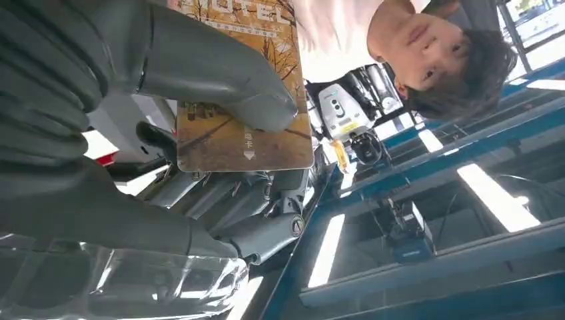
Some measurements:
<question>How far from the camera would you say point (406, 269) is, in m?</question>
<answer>I'd estimate 2.25m.</answer>
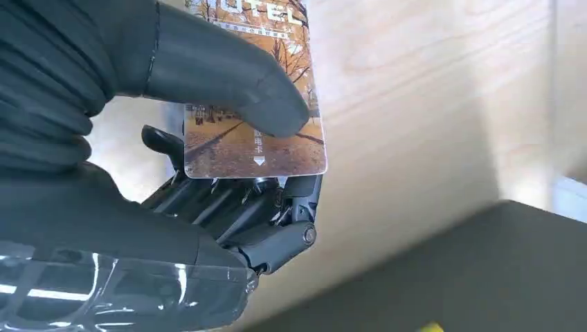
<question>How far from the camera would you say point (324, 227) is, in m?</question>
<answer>I'd estimate 0.27m.</answer>
